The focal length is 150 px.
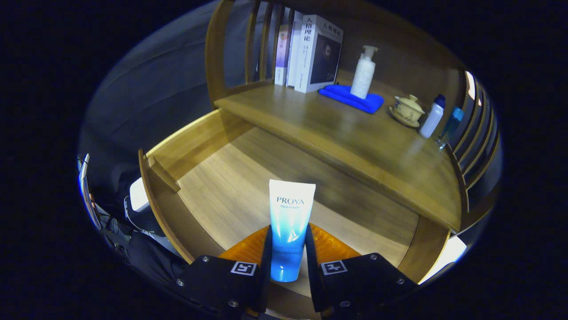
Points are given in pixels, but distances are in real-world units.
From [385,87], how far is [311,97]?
243 millimetres

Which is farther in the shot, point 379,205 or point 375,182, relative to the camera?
point 379,205

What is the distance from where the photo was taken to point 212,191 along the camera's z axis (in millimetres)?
220

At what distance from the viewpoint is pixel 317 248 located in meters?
0.09

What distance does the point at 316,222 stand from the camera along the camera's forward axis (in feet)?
0.65

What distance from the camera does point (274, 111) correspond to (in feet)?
0.67

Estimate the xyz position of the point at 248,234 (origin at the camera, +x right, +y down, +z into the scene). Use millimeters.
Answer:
(-56, 112, 182)

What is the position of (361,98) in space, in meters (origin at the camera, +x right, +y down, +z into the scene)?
(0.166, -0.175, 0.263)

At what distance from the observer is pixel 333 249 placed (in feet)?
0.29

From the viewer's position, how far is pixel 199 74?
20.03 inches

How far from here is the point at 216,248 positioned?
146 mm

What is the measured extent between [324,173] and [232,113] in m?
0.20

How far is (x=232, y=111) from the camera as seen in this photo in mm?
209

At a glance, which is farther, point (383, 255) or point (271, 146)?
point (271, 146)

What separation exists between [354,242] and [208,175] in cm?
28.0

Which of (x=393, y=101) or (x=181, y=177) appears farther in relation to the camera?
(x=393, y=101)

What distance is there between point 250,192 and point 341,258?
0.18m
